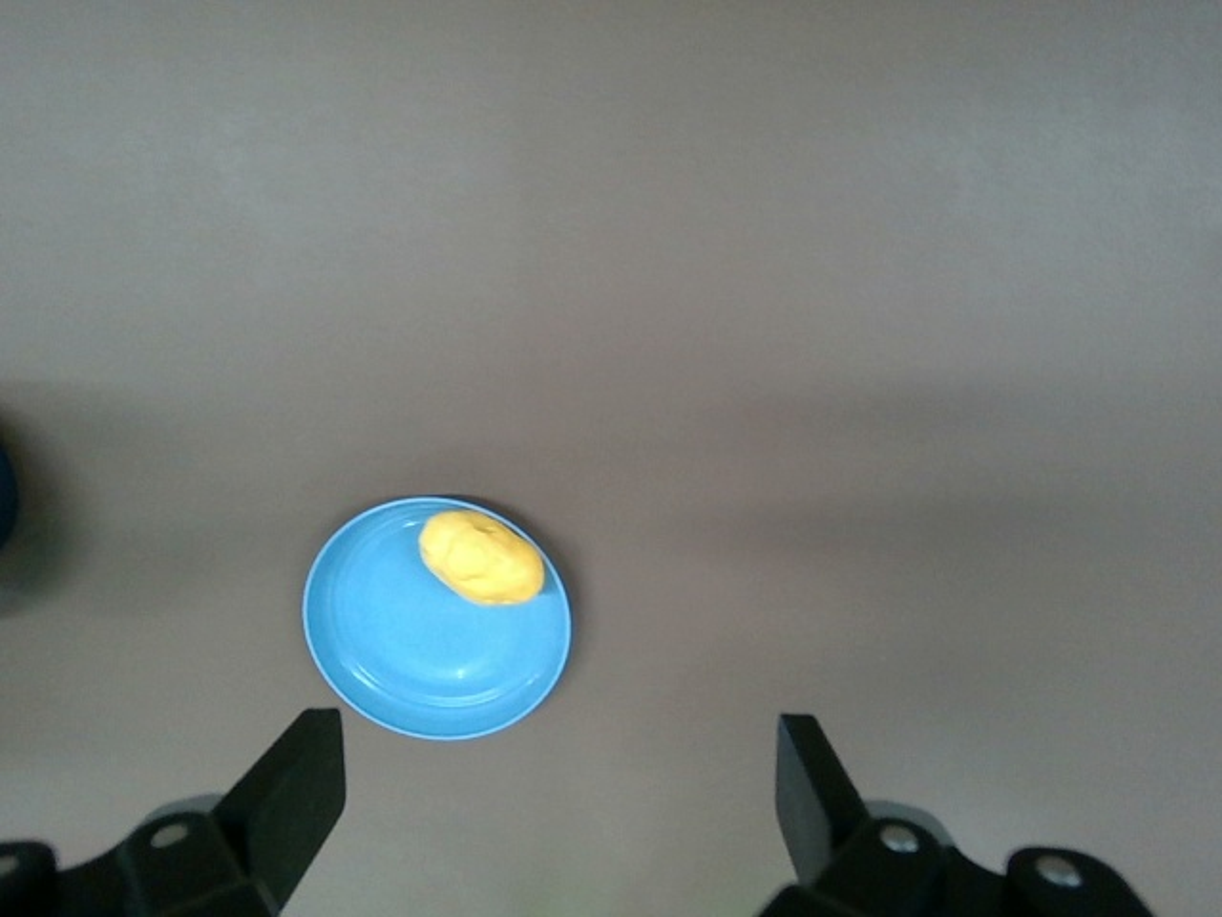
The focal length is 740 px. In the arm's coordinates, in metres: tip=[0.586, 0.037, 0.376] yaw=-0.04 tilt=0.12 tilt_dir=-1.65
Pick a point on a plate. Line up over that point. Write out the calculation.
Plate: at (434, 663)
Where the gripper would land: (598, 420)
Offset right in the image ≈ -0.129 m
Offset up in the image ≈ -0.190 m
Image right, in the arm's axes = (cos(yaw), sin(yaw)) = (cos(-0.04), sin(-0.04)) = (0.999, -0.040)
Image up, in the arm's axes = (-sin(yaw), cos(yaw)) = (0.040, 0.999)
Move = offset right * image right + offset up * image up = -0.129 * (0.999, -0.040) + (-0.190) * (0.040, 0.999) = (-0.136, -0.185) m
Goal = tip + move = (0.586, 0.037) + (-0.136, -0.185) = (0.450, -0.148) m
Length of the move = sqrt((-0.136)^2 + (-0.185)^2) = 0.230 m
Lined up already (within 0.02 m)? 0.230 >= 0.02, so no
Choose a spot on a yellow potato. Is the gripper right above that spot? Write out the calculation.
Yellow potato: at (478, 554)
Where the gripper would land: (598, 420)
Offset right in the image ≈ -0.081 m
Offset up in the image ≈ -0.081 m
Image right, in the arm's axes = (cos(yaw), sin(yaw)) = (cos(-0.04), sin(-0.04)) = (0.999, -0.040)
Image up, in the arm's axes = (-sin(yaw), cos(yaw)) = (0.040, 0.999)
Move = offset right * image right + offset up * image up = -0.081 * (0.999, -0.040) + (-0.081) * (0.040, 0.999) = (-0.084, -0.078) m
Goal = tip + move = (0.586, 0.037) + (-0.084, -0.078) = (0.502, -0.041) m
Length of the move = sqrt((-0.084)^2 + (-0.078)^2) = 0.115 m
Lined up (within 0.02 m)? 0.115 >= 0.02, so no
